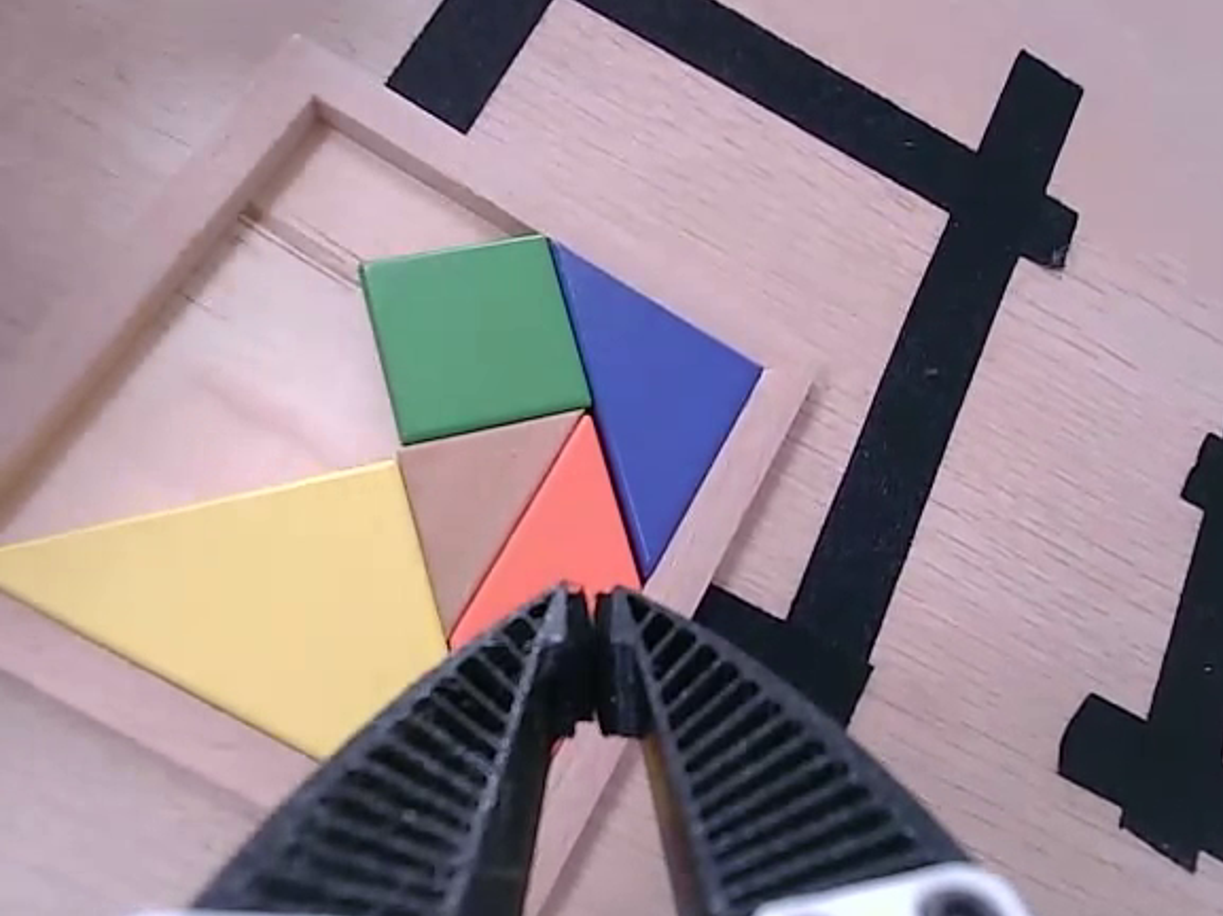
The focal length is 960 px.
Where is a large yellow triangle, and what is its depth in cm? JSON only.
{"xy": [236, 596], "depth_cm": 15.9}
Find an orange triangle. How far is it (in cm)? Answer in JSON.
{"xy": [556, 533], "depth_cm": 17.3}
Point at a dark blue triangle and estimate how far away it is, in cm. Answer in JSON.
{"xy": [660, 397], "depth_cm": 18.5}
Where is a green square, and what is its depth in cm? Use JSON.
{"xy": [471, 338], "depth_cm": 17.9}
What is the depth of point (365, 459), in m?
0.17
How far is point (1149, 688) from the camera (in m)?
0.20
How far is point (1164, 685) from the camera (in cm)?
20.2
